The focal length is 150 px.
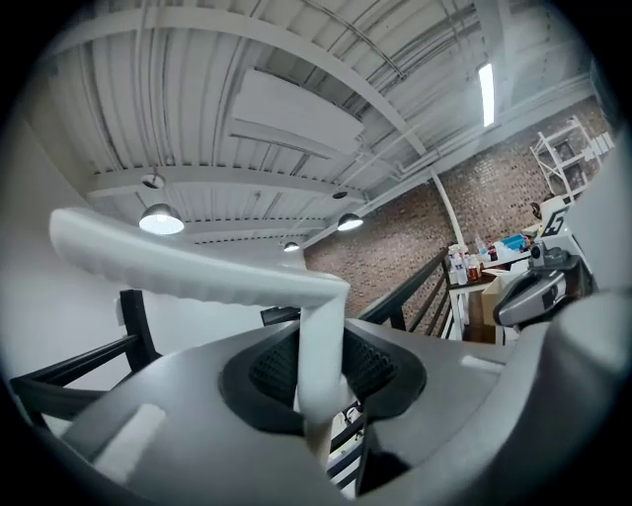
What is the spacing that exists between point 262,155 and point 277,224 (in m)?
2.533

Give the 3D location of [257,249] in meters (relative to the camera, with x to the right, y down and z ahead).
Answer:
(-2.279, 0.059, 5.461)

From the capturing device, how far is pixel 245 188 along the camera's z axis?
2.160 metres

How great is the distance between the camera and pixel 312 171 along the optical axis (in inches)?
106.17

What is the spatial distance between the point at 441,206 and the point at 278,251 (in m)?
5.492

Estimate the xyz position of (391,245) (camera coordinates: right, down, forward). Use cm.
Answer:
(191.9, -6.2, 361.7)

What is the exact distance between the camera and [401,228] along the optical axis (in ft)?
10.979

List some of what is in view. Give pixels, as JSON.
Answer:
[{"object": "grip bar", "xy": [198, 268]}]

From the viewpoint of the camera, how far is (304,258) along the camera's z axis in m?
6.995

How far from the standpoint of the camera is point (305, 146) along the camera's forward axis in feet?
5.508

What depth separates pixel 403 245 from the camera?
11.018 feet

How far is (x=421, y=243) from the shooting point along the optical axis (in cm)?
300.0

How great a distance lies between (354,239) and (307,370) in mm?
4684

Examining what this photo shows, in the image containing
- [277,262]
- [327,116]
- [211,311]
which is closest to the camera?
[327,116]

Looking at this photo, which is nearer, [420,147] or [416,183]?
[420,147]

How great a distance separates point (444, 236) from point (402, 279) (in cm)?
145.4

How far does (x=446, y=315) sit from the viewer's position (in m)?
1.100

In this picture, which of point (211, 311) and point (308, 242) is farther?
point (308, 242)
